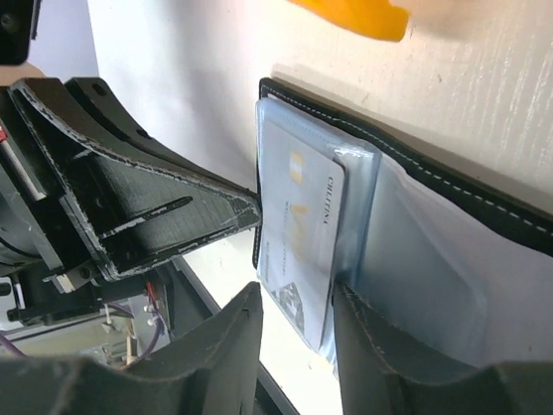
Say someone nudges the yellow bin near (374, 19) straight toward the middle of the picture. Would it slide left or right? -> Left.
Drag the yellow bin near (374, 19) horizontally toward the nearest side edge of the frame. Which of its sides is at the back, left or right? -> Left.
